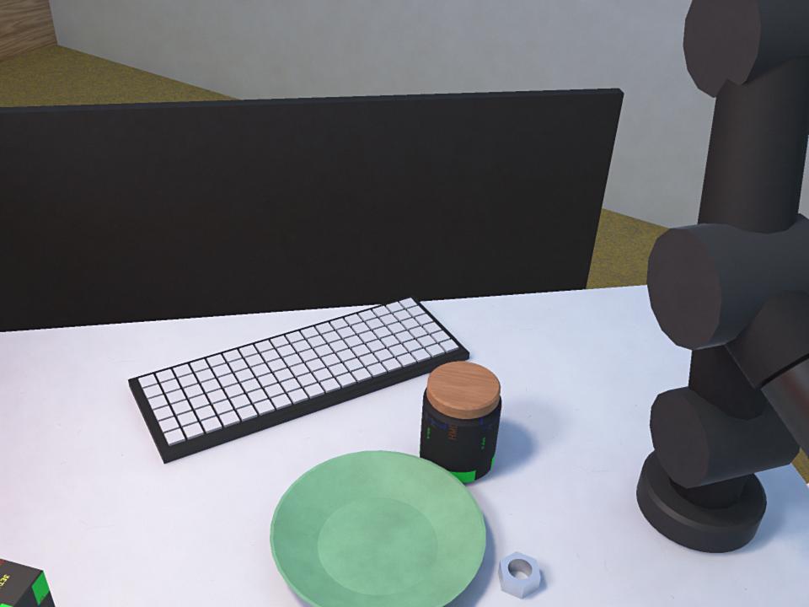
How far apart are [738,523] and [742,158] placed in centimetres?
34.4

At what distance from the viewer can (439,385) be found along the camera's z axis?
778mm

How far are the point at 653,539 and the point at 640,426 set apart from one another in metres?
0.153

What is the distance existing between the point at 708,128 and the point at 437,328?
7.089ft

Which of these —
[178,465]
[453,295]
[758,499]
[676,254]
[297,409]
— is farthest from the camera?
[453,295]

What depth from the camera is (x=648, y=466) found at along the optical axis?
2.600ft

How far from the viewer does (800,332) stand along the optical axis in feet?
1.785

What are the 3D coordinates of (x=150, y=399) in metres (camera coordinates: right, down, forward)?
(-0.266, 0.100, 0.870)

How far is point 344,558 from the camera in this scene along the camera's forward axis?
73.1cm

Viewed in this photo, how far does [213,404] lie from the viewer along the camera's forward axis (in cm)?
87.1

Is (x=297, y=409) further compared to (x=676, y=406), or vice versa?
(x=297, y=409)

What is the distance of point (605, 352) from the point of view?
991mm

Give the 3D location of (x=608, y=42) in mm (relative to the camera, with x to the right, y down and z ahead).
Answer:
(697, -894, 2853)

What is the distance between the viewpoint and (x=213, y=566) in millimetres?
723

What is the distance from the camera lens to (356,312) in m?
1.015

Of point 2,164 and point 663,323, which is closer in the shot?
point 663,323

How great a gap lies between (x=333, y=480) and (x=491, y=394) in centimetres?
17.1
